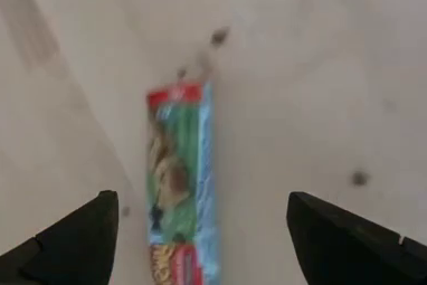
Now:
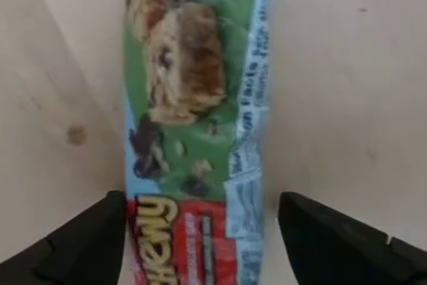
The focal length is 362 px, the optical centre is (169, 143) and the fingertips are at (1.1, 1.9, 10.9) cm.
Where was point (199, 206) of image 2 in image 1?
[182, 248]
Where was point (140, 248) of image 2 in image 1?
[154, 272]
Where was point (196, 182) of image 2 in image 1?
[179, 236]
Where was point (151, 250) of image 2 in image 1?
[160, 273]
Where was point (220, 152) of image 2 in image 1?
[190, 221]
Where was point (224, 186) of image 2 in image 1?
[193, 239]
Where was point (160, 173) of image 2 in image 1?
[162, 232]
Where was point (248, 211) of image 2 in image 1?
[206, 252]
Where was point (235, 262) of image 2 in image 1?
[201, 278]
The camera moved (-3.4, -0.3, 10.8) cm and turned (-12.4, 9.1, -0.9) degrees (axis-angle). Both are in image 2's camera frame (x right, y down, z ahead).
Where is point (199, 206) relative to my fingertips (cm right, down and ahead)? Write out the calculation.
In image 1: (182, 248)
Lens distortion: small
Corrected for the turn = (182, 248) rotated by (12.4, -9.1, 0.9) degrees = (124, 167)
Parallax in x = 124 − 199 = -75 px
Pixels from centre = 124 − 169 = -45 px
Depth = (focal length × move right − pixels from centre × move ahead) / parallax = (362 × (-3.4) − (-45) × 10.8) / (-75) = (-1230.8 − (-486)) / (-75) = -744.8 / (-75) = 9.9 cm
Right of the camera = (x − centre x) × depth / focal length = (199 − 169) × 9.9 / 362 = 0.8 cm
Down from the camera = (y − centre y) × depth / focal length = (206 − 143) × 9.9 / 362 = 1.7 cm
Offset = (right, down, depth) − fingertips = (0.8, 1.7, 9.9) − (1.1, 1.9, 10.9) = (-0.3, -0.2, -1.0) cm
Between the fingers? yes
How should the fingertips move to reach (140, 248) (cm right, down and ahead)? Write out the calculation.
In image 1: (154, 272)
Lens distortion: small
Corrected for the turn = (154, 272) rotated by (12.4, -9.1, 0.9) degrees = (96, 190)
Parallax in y = 190 − 248 = -58 px
Pixels from centre = 190 − 143 = 47 px
Depth = (focal length × move down − pixels from centre × move ahead) / parallax = (362 × (-0.3) − 47 × 10.8) / (-58) = (-108.6 − 507.6) / (-58) = -616.2 / (-58) = 10.6 cm
Right of the camera = (x − centre x) × depth / focal length = (140 − 169) × 10.6 / 362 = -0.8 cm
Down from the camera = (y − centre y) × depth / focal length = (248 − 143) × 10.6 / 362 = 3.1 cm
Offset = (right, down, depth) − fingertips = (-0.8, 3.1, 10.6) − (1.1, 1.9, 10.9) = (-1.9, 1.2, -0.3) cm
Between the fingers? maybe
